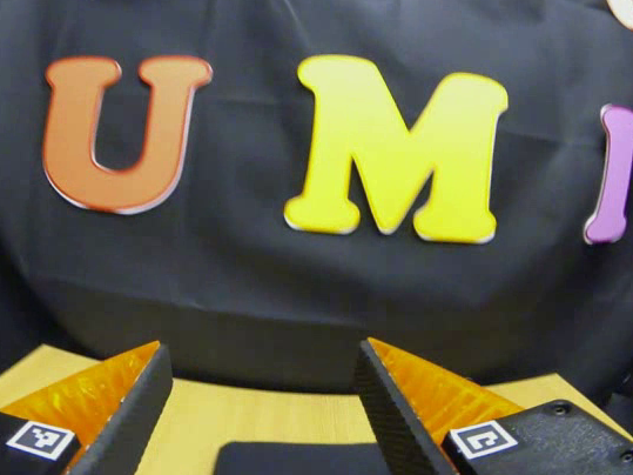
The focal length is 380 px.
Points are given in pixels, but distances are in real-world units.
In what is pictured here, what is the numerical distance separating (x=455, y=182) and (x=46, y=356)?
78.6 cm

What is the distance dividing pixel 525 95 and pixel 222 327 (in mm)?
661

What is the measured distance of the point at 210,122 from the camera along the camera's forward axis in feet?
1.721

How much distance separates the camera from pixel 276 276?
1.842 ft

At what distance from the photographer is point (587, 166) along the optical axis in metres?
0.541

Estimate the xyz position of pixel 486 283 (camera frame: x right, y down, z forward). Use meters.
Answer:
(0.281, 0.092, 0.573)

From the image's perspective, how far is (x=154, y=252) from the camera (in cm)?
55.0

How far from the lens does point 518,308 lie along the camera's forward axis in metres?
0.597

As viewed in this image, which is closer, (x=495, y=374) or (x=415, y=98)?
(x=415, y=98)

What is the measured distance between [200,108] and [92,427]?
54.1cm

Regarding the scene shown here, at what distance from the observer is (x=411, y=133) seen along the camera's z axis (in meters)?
0.531

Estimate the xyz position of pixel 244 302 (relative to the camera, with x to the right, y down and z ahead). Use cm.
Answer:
(-10.8, 11.6, 56.7)

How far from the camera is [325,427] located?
0.520 meters

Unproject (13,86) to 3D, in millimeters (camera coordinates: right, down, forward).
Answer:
(-553, -302, 469)

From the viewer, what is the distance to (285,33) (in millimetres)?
499

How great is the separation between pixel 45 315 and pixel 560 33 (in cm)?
116.5

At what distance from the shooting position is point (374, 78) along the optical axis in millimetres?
511

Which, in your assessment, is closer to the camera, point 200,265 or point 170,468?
point 170,468

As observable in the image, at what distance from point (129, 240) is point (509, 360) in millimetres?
732

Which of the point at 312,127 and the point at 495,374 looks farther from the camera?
the point at 495,374

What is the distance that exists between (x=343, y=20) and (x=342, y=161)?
0.856ft
